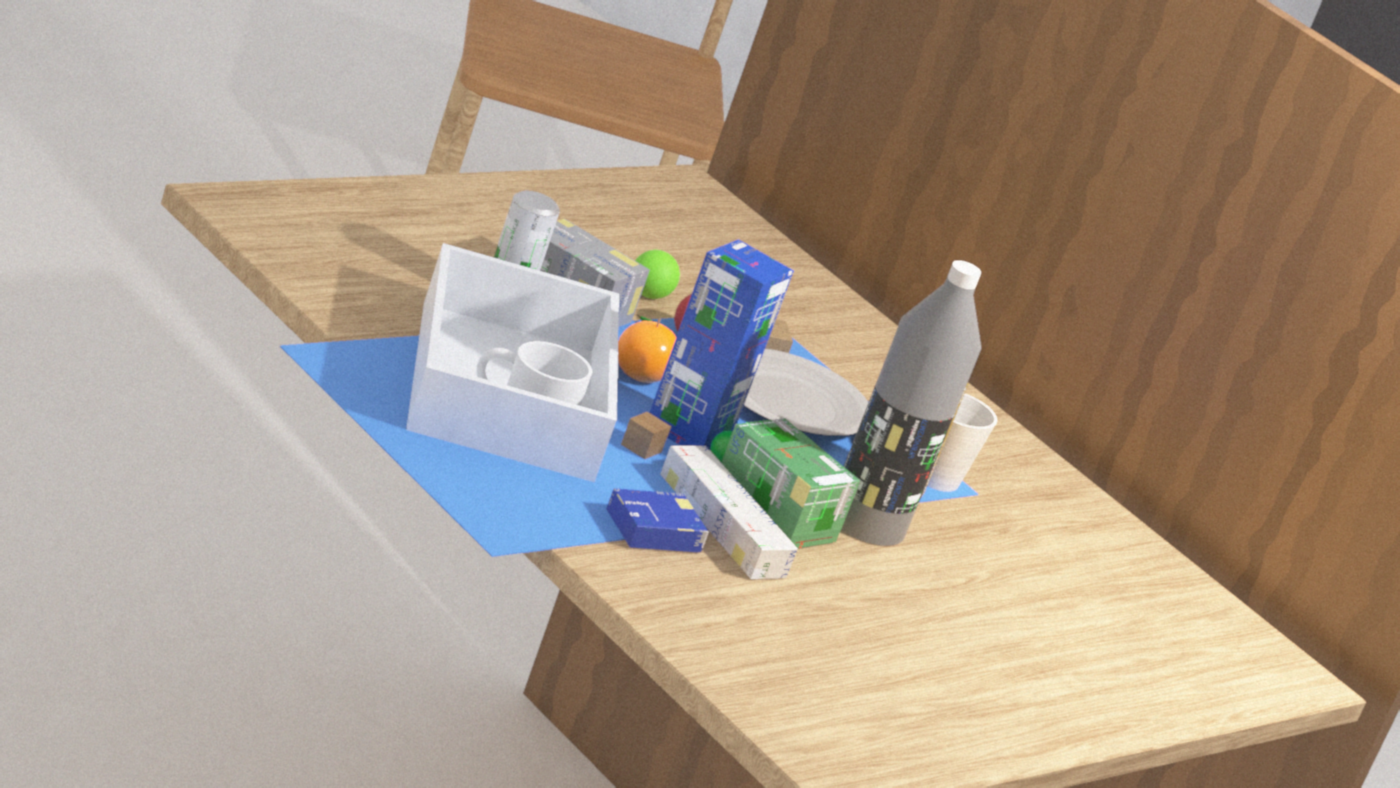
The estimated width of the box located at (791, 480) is 0.1 meters.
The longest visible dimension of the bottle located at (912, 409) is 0.3 meters.
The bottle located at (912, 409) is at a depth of 3.5 meters.
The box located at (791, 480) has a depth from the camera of 3.5 meters.
